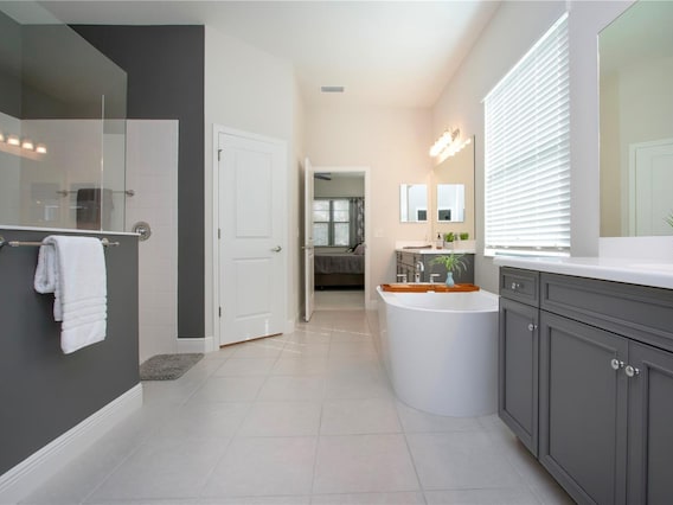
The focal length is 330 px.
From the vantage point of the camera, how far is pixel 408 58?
3.55 metres

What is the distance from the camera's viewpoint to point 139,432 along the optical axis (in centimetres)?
173

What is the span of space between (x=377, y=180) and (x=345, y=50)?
1.87 m

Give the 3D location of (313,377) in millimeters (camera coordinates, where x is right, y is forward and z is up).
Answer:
(-167, 2428, -913)

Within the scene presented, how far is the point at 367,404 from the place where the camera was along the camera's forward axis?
2.00 metres

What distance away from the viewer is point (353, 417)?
6.04 feet

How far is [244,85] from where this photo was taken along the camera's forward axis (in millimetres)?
3338

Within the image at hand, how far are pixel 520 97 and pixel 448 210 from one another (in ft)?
5.59

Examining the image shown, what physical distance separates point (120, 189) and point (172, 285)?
36.9 inches

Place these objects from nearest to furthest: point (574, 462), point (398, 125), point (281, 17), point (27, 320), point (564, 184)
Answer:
point (574, 462), point (27, 320), point (564, 184), point (281, 17), point (398, 125)

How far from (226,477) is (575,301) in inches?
58.4

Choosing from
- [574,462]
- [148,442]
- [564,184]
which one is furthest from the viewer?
[564,184]

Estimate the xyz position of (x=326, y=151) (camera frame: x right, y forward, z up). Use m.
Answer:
(-0.15, 4.87, 1.49)

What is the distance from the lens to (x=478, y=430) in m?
1.70

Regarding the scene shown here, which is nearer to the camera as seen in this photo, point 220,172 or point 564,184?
point 564,184

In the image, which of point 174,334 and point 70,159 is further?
point 174,334

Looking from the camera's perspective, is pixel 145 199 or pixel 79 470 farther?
pixel 145 199

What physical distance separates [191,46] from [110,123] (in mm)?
1102

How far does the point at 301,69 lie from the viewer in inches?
151

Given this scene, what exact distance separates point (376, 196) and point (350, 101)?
1.38m

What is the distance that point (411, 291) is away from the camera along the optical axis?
8.35ft

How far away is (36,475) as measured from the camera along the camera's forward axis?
4.30 feet

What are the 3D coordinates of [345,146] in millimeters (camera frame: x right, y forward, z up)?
(133, 4870, 1556)
